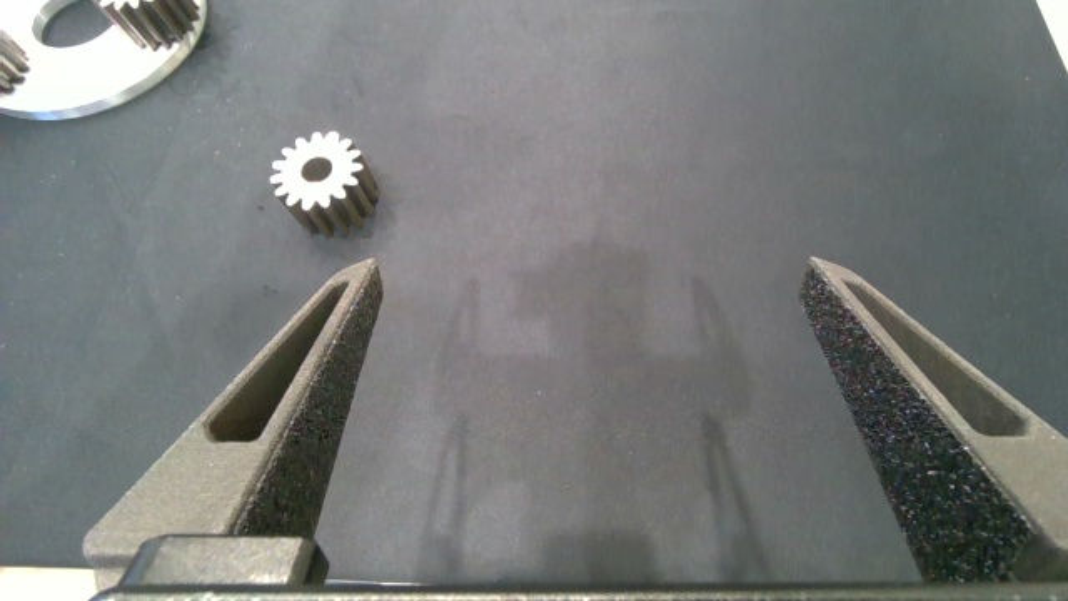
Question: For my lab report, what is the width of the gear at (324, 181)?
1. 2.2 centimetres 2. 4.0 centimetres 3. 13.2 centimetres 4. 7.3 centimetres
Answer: 2

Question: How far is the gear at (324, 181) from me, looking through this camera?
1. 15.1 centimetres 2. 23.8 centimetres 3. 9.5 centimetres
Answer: 2

